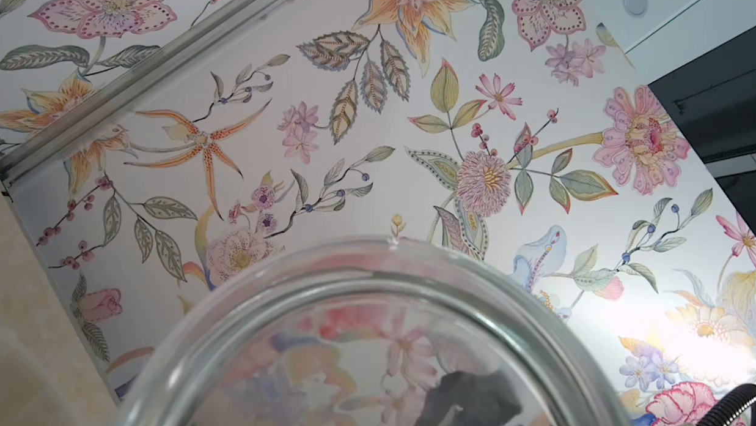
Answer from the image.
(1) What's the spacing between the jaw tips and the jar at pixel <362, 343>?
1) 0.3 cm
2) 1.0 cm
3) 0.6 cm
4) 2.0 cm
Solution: 4) 2.0 cm
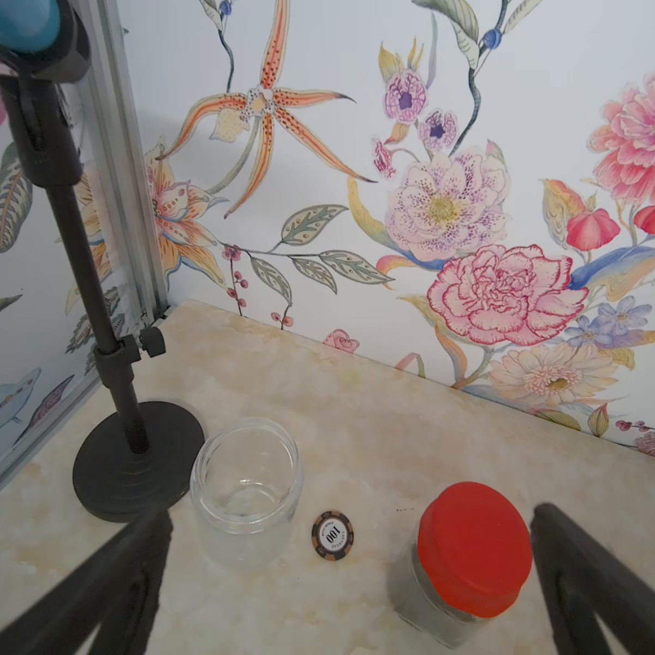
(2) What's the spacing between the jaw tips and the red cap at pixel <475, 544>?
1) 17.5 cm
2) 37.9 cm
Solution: 1) 17.5 cm
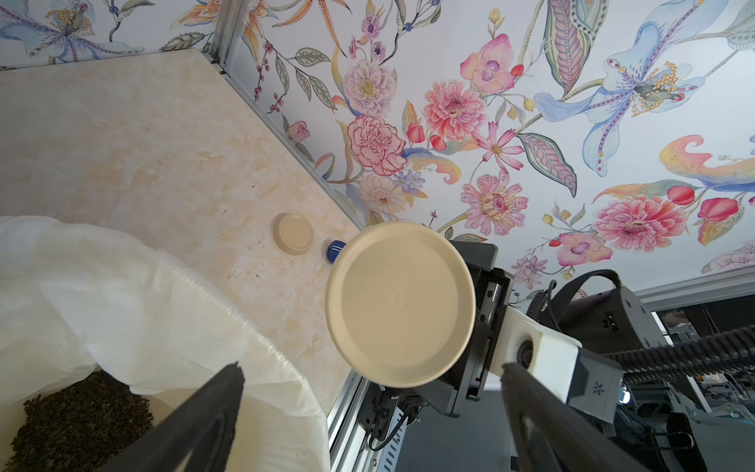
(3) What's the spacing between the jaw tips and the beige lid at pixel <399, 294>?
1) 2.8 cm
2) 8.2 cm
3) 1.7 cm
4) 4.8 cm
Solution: 4) 4.8 cm
